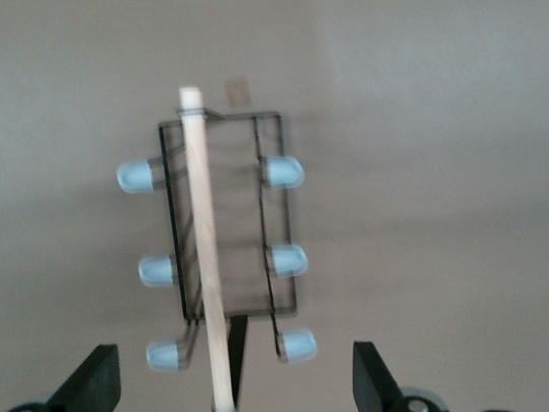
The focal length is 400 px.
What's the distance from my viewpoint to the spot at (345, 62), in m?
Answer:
around 0.417 metres
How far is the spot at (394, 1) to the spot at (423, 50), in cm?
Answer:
around 5.9 centimetres
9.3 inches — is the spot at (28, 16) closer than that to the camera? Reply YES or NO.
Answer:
NO
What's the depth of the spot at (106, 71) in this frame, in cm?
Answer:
around 41.3 centimetres
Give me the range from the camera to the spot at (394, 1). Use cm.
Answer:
around 40.7 centimetres
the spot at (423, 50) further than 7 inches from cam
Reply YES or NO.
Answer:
YES
